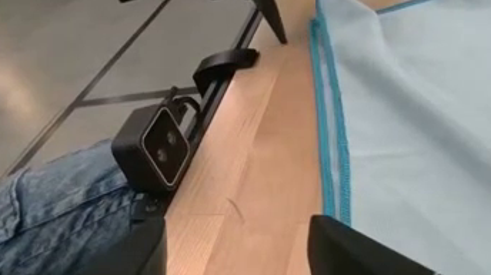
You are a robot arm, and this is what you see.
Q1. If one arm comes in from the left edge of the photo and another from the right, which arm is farther from the light blue towel at 483,111, left or right?
A: left
B: right
A1. A

Q2. After spinning the image a half circle, would the light blue towel at 483,111 lie right or left of centre?
A: right
B: left
A2. B

